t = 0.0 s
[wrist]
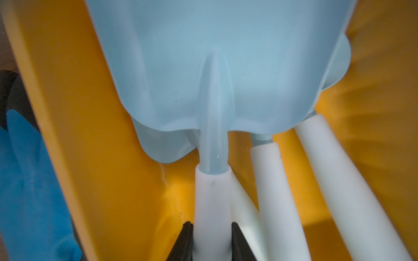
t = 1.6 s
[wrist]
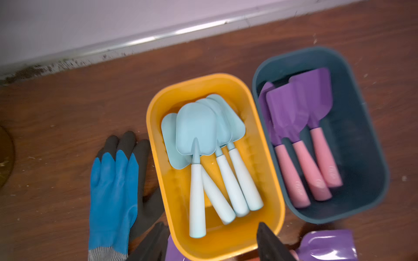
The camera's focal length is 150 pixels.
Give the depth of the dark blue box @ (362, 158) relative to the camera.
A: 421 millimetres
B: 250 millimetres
B
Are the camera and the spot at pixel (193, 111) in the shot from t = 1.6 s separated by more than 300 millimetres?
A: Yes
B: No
B
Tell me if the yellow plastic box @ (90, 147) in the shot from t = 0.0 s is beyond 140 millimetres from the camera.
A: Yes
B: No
B
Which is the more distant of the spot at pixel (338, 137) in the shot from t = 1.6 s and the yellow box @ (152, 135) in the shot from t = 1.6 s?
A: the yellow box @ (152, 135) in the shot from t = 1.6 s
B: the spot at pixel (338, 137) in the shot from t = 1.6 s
B
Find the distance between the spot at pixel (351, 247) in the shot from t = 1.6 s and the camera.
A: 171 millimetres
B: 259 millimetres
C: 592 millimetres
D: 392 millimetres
B
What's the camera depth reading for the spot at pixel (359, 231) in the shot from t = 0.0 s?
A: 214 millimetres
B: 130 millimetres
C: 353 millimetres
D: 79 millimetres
D
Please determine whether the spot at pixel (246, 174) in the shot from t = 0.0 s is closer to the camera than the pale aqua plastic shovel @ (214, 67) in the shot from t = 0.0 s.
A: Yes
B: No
B
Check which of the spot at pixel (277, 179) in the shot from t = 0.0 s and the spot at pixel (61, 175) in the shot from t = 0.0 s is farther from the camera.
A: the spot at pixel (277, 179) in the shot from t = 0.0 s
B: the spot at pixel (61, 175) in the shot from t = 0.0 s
A
